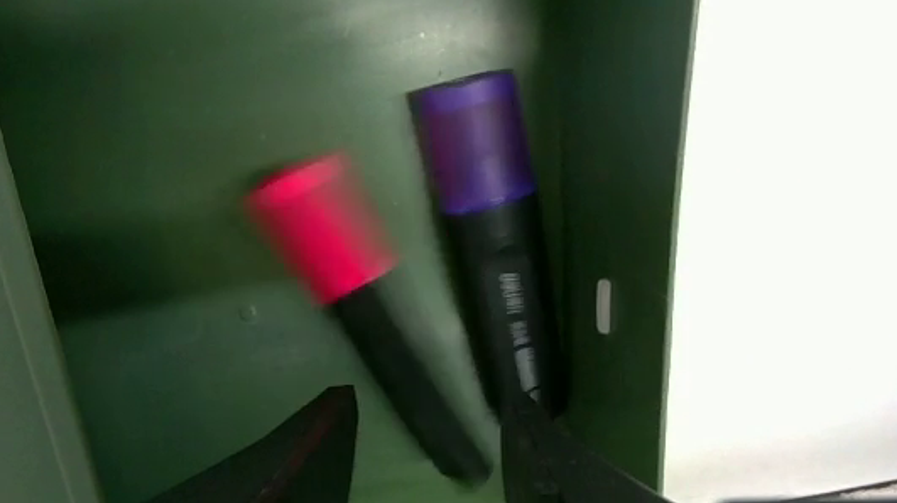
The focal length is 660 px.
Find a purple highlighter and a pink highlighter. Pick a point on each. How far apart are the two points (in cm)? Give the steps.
Purple highlighter: at (470, 124), depth ~ 16.9 cm
Pink highlighter: at (308, 206), depth ~ 17.4 cm
Difference across the image ~ 4.7 cm
Depth difference = 17.4 - 16.9 = 0.5 cm
Distance = sqrt(difference across the image**2 + depth difference**2) = sqrt(4.7**2 + 0.5**2) = 4.7 cm
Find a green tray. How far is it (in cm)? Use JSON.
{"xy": [169, 56], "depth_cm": 16.1}
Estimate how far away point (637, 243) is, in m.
0.15
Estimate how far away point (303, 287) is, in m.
0.19
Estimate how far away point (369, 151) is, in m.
0.18
